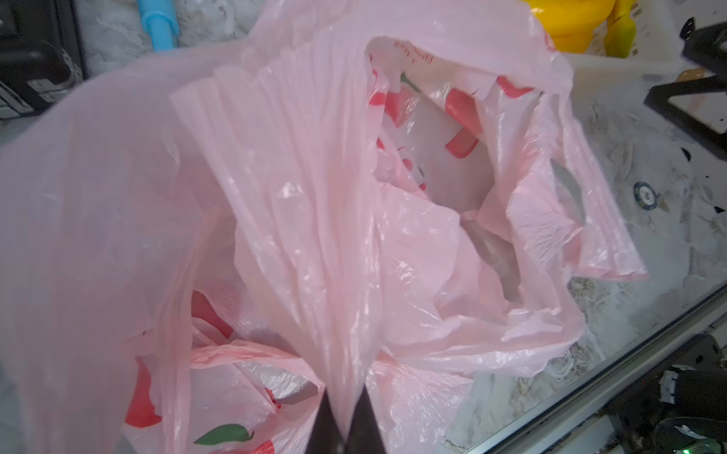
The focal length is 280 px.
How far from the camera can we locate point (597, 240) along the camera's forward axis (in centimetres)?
20.7

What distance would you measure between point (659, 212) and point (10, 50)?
0.721 m

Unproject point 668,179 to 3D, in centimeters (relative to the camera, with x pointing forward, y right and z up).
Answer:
(46.2, 46.3, 6.9)

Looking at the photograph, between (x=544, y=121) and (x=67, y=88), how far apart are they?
0.359 meters

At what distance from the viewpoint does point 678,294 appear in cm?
40.9

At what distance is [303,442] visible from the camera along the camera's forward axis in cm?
20.6

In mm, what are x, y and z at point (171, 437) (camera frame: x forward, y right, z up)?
(180, -128, -131)

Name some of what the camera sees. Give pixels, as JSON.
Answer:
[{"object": "bag", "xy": [298, 185]}]

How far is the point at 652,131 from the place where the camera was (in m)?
0.480

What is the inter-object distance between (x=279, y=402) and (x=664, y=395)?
0.430 meters

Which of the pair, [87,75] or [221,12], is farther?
[221,12]

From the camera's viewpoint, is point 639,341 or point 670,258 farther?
point 670,258

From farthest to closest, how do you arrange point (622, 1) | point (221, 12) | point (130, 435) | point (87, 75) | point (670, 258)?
point (670, 258)
point (622, 1)
point (221, 12)
point (87, 75)
point (130, 435)

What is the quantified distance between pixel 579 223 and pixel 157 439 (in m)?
0.323

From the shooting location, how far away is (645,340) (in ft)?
1.220

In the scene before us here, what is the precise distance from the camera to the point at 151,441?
185 millimetres

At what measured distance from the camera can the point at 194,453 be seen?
7.62 inches

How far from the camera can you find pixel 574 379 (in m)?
0.328
